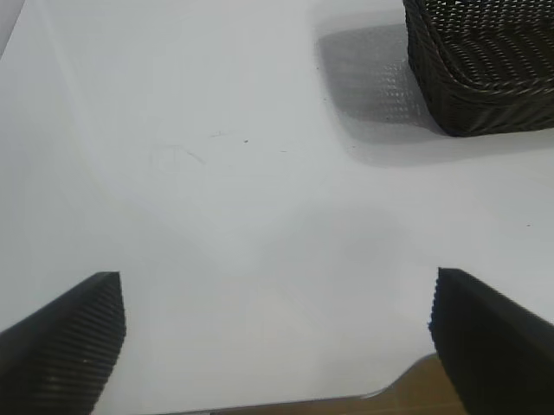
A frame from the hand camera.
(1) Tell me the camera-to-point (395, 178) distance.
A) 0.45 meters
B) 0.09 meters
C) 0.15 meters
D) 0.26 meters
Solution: A
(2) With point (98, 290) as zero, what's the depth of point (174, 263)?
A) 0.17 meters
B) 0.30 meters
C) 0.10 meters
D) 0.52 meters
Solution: B
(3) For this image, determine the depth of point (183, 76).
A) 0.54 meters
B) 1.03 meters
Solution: A
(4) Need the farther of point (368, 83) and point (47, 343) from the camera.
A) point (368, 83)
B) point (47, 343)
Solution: A
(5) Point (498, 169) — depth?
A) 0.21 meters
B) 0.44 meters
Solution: B
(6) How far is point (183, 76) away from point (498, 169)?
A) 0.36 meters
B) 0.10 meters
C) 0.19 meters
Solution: A
